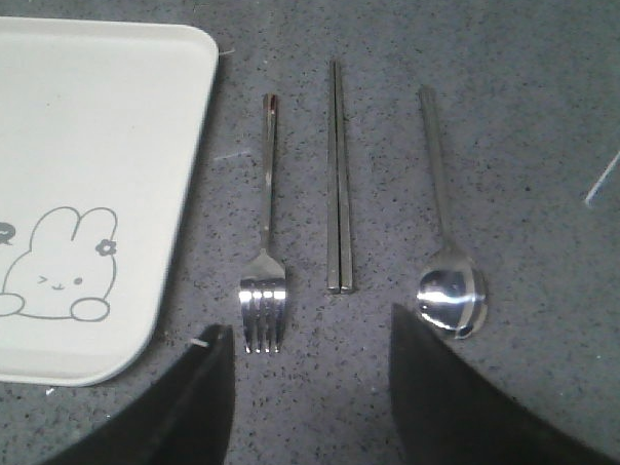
<question>Point 267,188 and point 580,327: which of them is farther from the lens?</question>
<answer>point 267,188</answer>
<question>Work out how far the round-bowled spoon at 446,242 is from the silver fork at 268,242. Answer in centimeters.</question>
<answer>10.2 cm</answer>
<question>Is the round-bowled spoon at 446,242 more distant from the camera than 20 cm?</question>
<answer>yes</answer>
<question>Any idea how far point 267,188 is from point 580,327 in centimeters?</question>
<answer>18.7 cm</answer>
<question>is the camera less than 60 cm away from the silver fork at 268,242</question>
<answer>yes</answer>
<question>Estimate how far from the lens point 528,259 is. Answer in centimeters.</question>
<answer>28.7 cm</answer>
<question>What's the additional depth of point 146,101 compared with point 105,233 in centimeters?</question>
<answer>5.6 cm</answer>
<question>For this image, determine the depth of point 422,316. Answer in centimeters.</question>
<answer>27.0 cm</answer>
